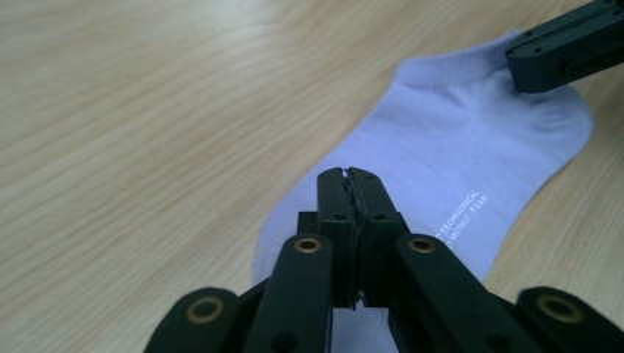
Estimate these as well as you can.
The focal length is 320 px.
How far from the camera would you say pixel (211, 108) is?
167 millimetres
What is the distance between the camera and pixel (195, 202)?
141 millimetres
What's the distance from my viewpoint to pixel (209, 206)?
140 millimetres
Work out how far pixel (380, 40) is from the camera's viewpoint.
201 millimetres
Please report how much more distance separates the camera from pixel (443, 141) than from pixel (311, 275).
98 millimetres
